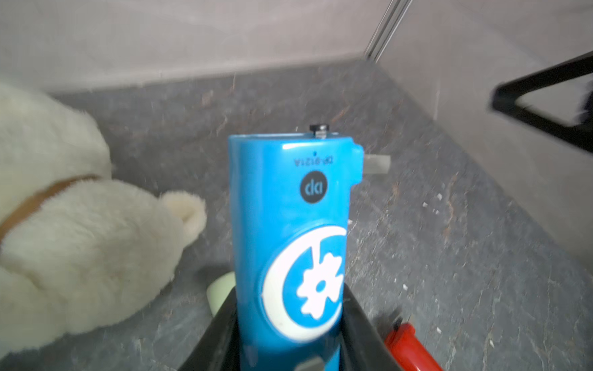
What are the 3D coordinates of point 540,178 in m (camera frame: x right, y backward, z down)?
(0.529, -0.504, -0.015)

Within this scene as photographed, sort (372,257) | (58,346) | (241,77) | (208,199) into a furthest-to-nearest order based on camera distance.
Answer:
(241,77) → (372,257) → (208,199) → (58,346)

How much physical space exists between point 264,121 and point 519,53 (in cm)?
54.5

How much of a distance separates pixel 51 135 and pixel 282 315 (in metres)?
0.254

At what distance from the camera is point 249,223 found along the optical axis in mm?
64

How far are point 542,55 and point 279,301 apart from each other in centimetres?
67.3

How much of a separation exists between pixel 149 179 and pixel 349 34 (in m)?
0.571

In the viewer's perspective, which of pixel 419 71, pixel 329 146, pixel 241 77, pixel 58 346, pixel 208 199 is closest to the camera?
pixel 329 146

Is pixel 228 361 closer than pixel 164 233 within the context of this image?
Yes

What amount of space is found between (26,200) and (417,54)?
2.523 feet

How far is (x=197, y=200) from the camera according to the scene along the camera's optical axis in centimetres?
27.1

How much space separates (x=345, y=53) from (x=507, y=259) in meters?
0.555

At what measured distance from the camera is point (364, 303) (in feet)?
0.944

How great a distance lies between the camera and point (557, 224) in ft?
1.671

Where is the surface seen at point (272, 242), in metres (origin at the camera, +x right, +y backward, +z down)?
(-0.007, -0.064, 0.015)

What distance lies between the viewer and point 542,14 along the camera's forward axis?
0.425m

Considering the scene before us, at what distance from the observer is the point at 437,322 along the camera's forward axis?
304 millimetres

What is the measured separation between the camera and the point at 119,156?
0.285m

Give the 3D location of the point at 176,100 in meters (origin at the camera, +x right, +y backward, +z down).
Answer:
(-0.198, -0.357, -0.131)

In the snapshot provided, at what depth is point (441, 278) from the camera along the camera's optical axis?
339 millimetres

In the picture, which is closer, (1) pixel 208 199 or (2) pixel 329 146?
(2) pixel 329 146

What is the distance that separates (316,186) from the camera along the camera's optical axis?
0.063 meters
